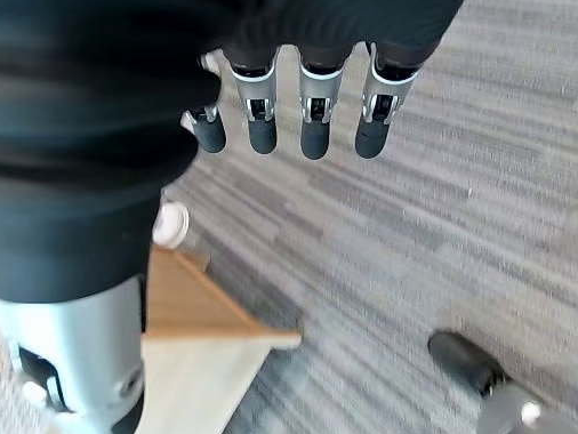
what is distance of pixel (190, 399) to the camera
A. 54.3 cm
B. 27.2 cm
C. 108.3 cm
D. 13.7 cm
A. 54.3 cm
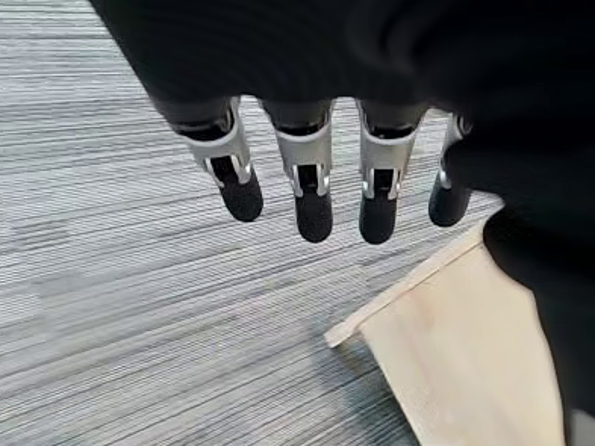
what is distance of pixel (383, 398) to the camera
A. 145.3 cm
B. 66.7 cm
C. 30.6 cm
B. 66.7 cm
